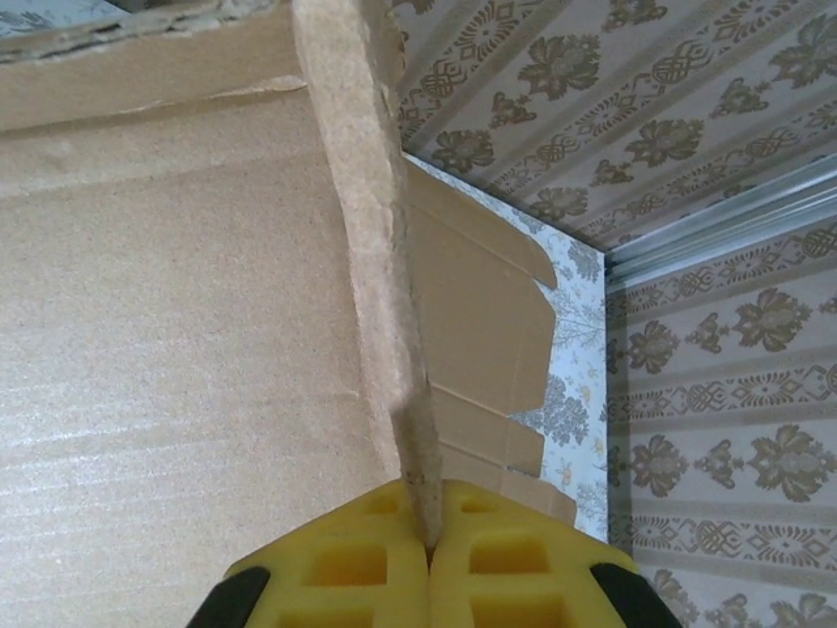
Query: Left/right offset of the brown cardboard paper box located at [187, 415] with respect to the end effector? A rough figure will do. Say it as you would aloud.
Result: seven centimetres to the left
Query: Estimate how much forward motion is left before the fingertips draw even with the brown cardboard paper box. A rough figure will do. Say it as you would aloud.
Result: six centimetres
